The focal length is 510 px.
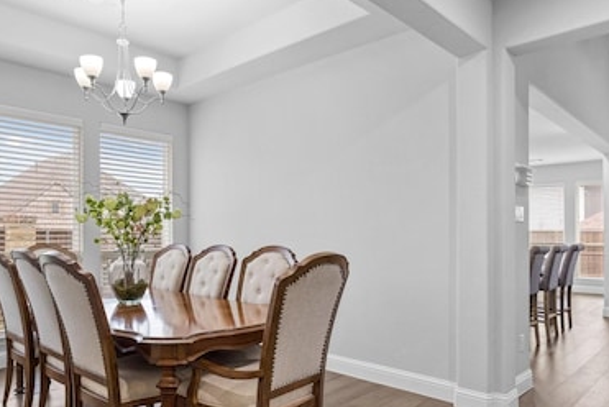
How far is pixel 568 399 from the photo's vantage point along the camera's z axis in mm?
3640

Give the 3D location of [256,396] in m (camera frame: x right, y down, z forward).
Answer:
(-0.21, 0.82, 2.10)

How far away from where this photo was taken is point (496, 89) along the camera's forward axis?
11.5ft

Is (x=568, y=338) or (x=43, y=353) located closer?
(x=43, y=353)

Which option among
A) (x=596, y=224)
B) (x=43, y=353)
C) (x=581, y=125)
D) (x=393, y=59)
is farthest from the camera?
(x=596, y=224)

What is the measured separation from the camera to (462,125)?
3.56m

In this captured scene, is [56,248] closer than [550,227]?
Yes

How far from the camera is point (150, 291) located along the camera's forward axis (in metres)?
3.82

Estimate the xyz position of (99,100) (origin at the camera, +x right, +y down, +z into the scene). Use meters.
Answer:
(-1.94, -0.96, 4.70)

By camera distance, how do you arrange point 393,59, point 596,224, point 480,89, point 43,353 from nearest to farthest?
point 43,353
point 480,89
point 393,59
point 596,224

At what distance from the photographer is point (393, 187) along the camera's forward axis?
4.06 metres

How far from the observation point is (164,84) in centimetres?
355

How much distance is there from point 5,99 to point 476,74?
3.82 m

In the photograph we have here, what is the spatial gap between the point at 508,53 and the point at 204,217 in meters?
3.42

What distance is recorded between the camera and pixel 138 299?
307 centimetres

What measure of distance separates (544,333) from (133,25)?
5423 mm

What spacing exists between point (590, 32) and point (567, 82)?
193 cm

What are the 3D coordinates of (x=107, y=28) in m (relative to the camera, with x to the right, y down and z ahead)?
(-1.73, -1.52, 4.40)

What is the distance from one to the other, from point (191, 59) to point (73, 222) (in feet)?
6.50

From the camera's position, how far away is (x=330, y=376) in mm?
4150

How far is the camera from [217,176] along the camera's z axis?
5.49 m

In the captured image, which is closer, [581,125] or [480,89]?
[480,89]

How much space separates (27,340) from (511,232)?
319 cm
